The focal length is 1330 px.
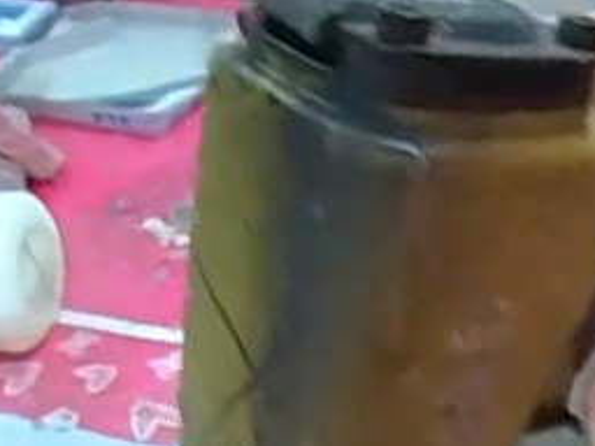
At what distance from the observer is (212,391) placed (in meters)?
0.24

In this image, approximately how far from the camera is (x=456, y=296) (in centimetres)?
21.0

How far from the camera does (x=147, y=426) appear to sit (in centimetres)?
52.3

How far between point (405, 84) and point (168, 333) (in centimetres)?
39.1

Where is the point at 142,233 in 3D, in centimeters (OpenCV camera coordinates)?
(-7.6, 0.5, 65.6)

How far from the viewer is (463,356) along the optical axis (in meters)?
0.22

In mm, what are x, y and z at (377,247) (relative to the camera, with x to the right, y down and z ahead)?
(12, 4, 202)

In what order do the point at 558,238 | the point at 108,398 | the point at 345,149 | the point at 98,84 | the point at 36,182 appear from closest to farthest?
the point at 345,149 → the point at 558,238 → the point at 108,398 → the point at 36,182 → the point at 98,84

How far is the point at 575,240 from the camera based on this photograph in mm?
221

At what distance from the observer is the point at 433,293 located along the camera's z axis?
20.7cm

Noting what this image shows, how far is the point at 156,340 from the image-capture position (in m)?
0.57

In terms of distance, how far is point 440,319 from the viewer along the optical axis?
0.690 ft

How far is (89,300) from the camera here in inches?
23.36

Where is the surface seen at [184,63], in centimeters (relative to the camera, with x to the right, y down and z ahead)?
(-6.8, -9.6, 80.0)

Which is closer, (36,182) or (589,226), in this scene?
(589,226)

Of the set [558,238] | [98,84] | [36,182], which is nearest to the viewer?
[558,238]

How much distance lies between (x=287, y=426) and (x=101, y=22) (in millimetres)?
654

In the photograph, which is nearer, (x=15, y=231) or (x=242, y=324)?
(x=242, y=324)

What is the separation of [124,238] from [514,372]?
1.467 ft

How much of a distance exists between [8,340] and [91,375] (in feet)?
0.12

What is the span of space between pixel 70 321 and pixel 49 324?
0.98 inches

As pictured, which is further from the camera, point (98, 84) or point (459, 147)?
point (98, 84)

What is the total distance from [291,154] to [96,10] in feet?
2.19
